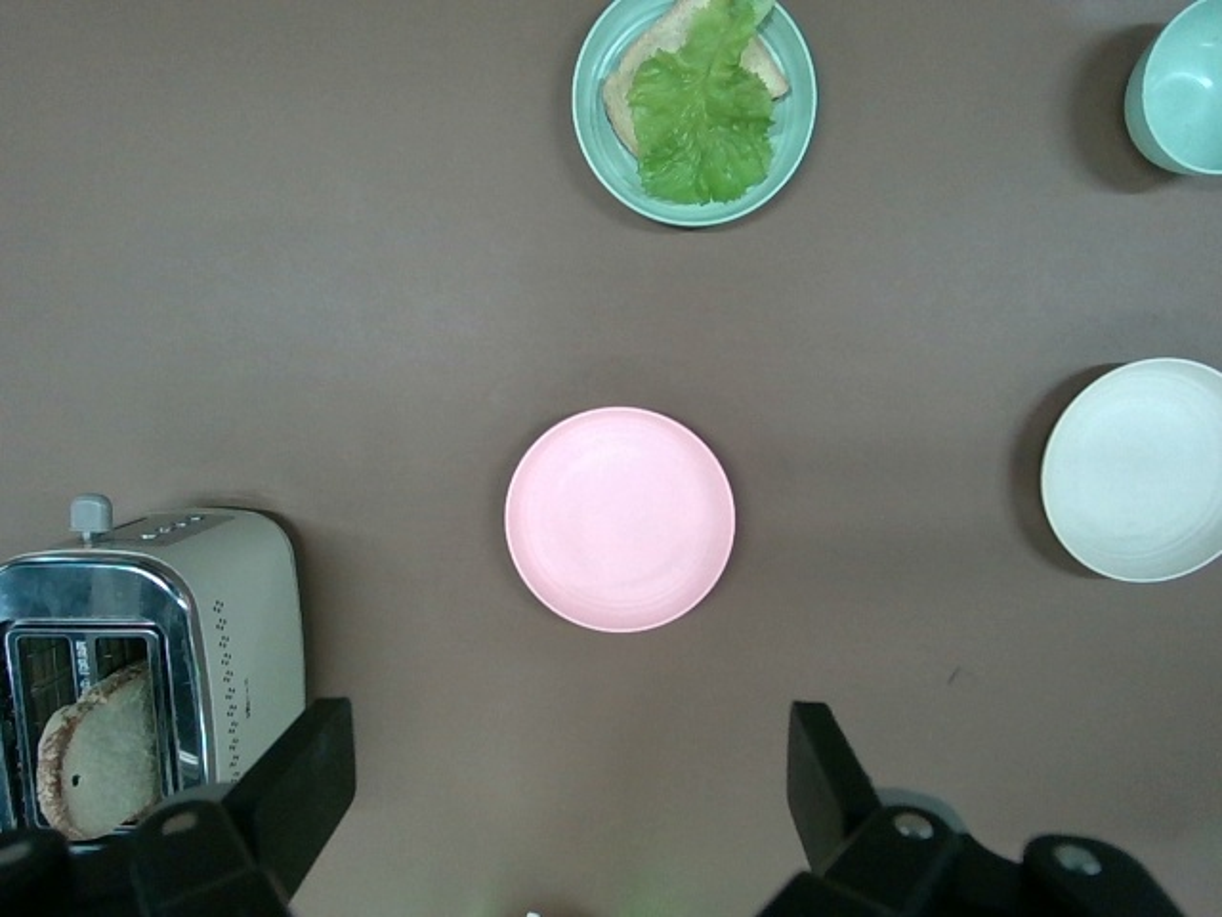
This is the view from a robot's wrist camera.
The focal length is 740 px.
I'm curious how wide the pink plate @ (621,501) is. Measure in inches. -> Close to 7.9 inches.
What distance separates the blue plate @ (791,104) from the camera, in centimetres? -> 61.2 centimetres.
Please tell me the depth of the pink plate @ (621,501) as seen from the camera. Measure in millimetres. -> It's about 663 millimetres away.
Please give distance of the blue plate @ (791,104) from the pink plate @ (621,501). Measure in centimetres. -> 36.5 centimetres or so.
